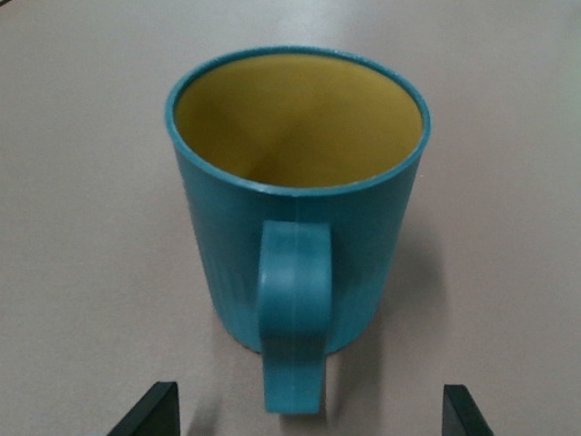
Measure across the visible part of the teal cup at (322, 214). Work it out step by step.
True size ≈ 11.2 cm
Edge pixels: (279, 48), (354, 338)
Apparent size = √((354 - 279)² + (338 - 48)²) = 300 px
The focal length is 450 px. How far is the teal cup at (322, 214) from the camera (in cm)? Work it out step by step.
Depth = focal length × true size / apparent size = 450 × 11.2 / 300 = 16.8 cm
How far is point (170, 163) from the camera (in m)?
0.252
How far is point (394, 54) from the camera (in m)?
0.375
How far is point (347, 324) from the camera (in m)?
0.166
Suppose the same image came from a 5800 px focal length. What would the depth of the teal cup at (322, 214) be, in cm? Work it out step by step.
Depth = focal length × true size / apparent size = 5800 × 11.2 / 300 = 216.5 cm
